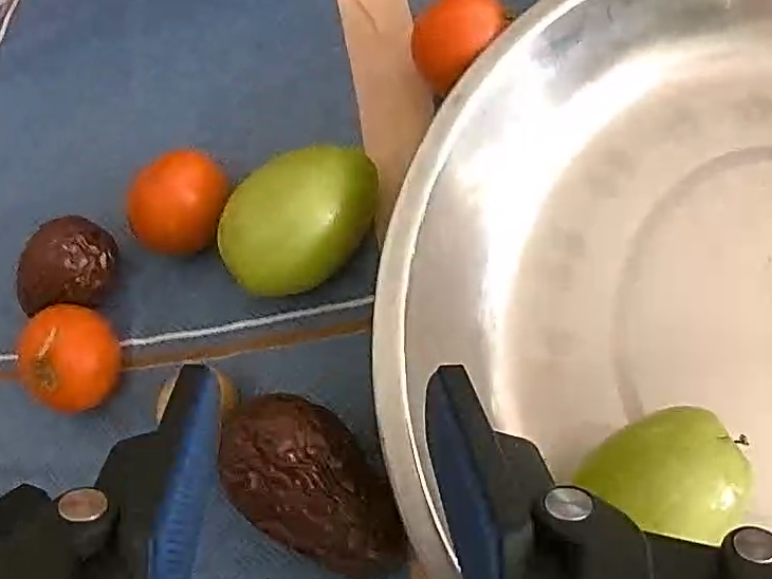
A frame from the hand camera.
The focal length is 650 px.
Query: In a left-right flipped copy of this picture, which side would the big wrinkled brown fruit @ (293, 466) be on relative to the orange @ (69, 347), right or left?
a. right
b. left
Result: b.
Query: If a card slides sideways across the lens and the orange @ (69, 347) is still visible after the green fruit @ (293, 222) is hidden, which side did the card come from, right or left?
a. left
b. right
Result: b.
